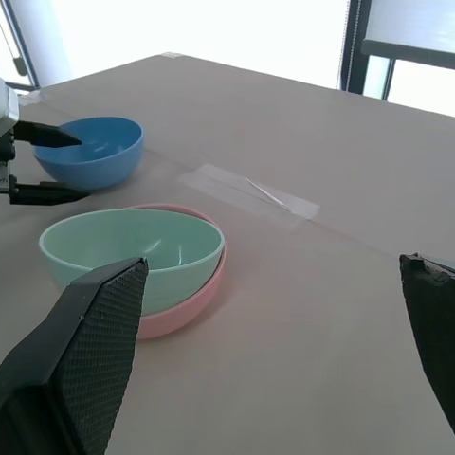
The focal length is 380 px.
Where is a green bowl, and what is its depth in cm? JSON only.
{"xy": [182, 245], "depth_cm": 34.3}
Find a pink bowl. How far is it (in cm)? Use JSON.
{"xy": [156, 324], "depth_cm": 27.2}
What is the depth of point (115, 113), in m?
0.66
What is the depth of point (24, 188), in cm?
37.3
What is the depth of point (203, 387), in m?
0.27
